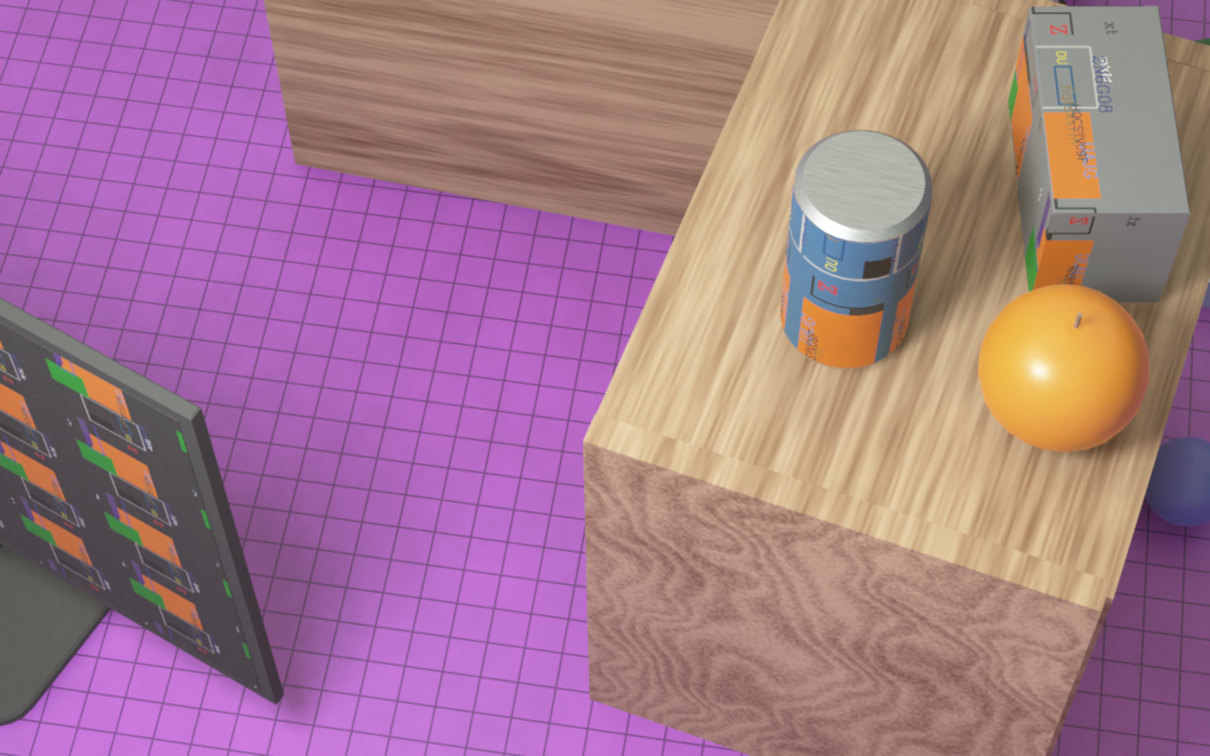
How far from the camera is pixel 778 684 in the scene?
136.5 cm

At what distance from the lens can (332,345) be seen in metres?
1.62

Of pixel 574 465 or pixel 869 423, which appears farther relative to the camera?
pixel 574 465

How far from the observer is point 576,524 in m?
1.55

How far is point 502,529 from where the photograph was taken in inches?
60.85

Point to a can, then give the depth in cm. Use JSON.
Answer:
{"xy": [854, 248], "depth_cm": 113.7}

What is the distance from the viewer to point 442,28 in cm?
152.5

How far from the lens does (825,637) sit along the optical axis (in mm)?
1294

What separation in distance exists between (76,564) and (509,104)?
1.369 ft

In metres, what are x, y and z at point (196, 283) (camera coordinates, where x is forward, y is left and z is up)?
(1.645, 0.279, 0.065)

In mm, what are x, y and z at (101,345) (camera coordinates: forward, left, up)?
(1619, 338, 22)

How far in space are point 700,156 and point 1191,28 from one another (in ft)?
1.38

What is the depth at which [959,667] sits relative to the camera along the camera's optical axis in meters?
1.26

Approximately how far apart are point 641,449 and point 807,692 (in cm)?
22.7

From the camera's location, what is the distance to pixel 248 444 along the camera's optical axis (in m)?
1.58

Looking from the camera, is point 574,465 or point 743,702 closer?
point 743,702

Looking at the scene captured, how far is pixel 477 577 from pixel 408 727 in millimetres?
109

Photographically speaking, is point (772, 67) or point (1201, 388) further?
point (1201, 388)
